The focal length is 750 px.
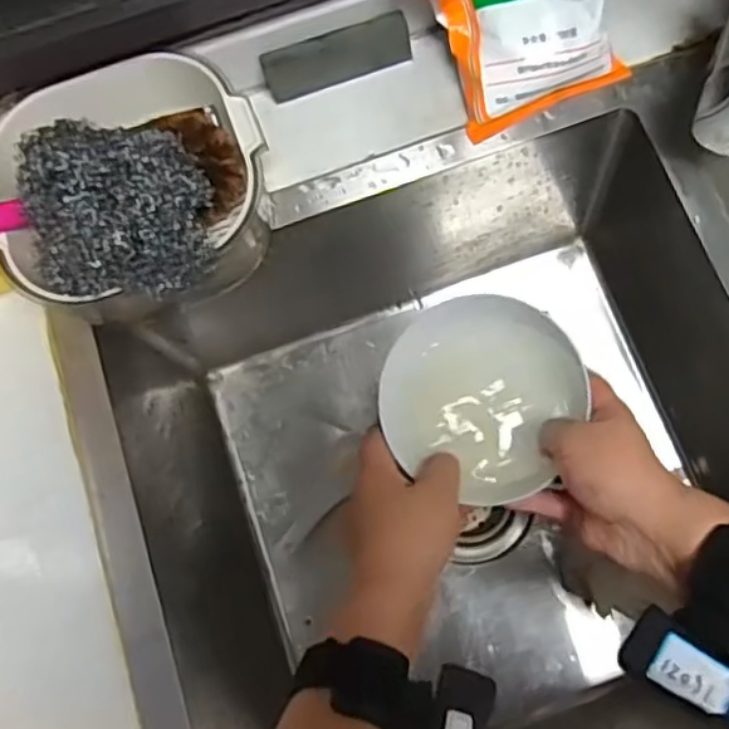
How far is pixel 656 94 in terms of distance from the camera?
19.22 inches

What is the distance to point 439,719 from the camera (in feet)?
1.184

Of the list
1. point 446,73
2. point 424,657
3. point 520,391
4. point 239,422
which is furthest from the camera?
point 239,422

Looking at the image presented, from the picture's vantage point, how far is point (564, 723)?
569 mm

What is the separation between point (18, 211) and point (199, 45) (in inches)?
5.87

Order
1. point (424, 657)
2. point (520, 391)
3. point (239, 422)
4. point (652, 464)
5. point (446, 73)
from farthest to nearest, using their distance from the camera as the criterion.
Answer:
point (239, 422), point (424, 657), point (446, 73), point (520, 391), point (652, 464)

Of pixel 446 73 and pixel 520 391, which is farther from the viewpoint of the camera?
pixel 446 73

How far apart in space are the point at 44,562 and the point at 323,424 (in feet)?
0.802

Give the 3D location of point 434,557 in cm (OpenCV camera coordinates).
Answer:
(3.9, 10.5, 40.9)

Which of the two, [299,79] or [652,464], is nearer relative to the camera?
[652,464]

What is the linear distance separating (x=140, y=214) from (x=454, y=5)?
0.239m

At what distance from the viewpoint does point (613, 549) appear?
0.389 m

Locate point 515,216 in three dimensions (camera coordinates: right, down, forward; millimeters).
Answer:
(124, -119, 597)

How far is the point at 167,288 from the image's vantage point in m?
0.418

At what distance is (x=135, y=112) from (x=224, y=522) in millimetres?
313

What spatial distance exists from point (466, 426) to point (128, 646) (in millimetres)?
232

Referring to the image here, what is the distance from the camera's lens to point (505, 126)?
495 mm

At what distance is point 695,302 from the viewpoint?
1.600 ft

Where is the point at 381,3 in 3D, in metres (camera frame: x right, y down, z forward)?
(0.013, -0.237, 0.492)

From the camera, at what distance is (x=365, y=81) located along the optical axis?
1.727 ft

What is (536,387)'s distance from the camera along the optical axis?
0.463m

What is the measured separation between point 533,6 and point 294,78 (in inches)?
6.42

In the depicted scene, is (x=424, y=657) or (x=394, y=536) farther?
(x=424, y=657)
